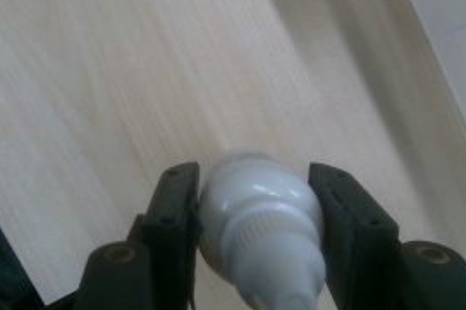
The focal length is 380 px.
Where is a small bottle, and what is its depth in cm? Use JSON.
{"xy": [260, 212], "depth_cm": 7.7}
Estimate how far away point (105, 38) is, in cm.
16.5
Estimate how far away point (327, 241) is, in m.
0.087
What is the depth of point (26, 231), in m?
0.172
